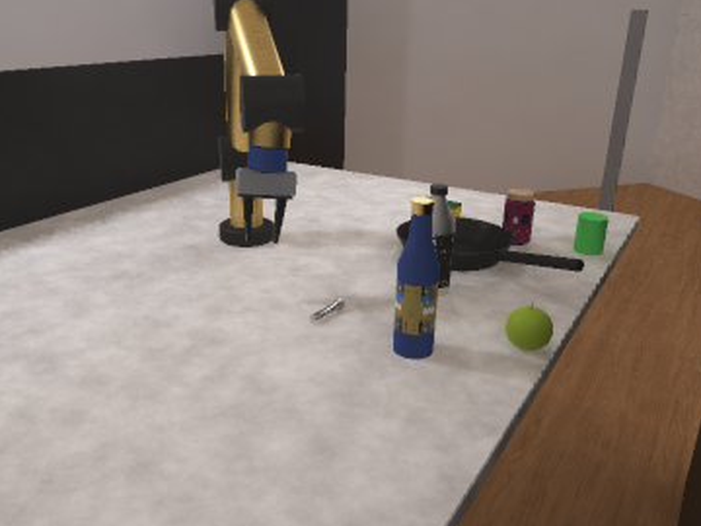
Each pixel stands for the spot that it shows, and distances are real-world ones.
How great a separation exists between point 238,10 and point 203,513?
86.2 centimetres

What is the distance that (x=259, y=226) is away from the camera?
4.606 ft

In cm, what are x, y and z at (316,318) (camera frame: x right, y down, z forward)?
(-5.4, 8.9, 105.5)

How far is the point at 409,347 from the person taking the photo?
0.96m

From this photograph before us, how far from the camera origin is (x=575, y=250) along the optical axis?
55.45 inches

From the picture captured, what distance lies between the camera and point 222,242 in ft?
4.62

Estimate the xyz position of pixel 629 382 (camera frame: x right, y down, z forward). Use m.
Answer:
(0.967, 0.414, 2.313)

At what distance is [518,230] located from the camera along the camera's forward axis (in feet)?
4.65

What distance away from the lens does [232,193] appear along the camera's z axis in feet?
4.51

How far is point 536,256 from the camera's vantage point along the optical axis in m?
1.21

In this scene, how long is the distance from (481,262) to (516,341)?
1.057 ft

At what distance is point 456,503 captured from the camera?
0.68 metres

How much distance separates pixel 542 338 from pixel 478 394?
15.3 centimetres

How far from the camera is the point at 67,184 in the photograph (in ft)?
5.14

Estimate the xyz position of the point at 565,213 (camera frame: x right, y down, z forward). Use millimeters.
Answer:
(540, -125, 1672)

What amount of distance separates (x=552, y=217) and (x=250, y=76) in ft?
2.96
